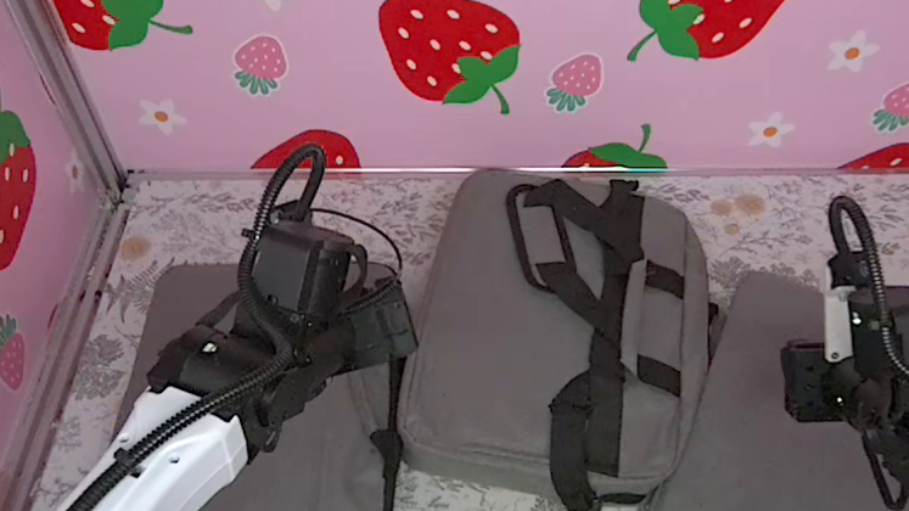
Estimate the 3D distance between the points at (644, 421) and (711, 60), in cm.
48.2
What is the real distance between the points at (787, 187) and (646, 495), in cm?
53.2
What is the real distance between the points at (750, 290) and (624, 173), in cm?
27.1
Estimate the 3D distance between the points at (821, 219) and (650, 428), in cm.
44.6
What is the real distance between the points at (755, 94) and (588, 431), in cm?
53.3
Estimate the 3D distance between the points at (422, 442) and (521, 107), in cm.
49.7
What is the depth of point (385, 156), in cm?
126.2
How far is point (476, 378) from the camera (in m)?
0.961
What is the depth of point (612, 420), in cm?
93.6
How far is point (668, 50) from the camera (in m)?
1.121
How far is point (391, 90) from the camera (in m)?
1.162
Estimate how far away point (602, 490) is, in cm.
89.1
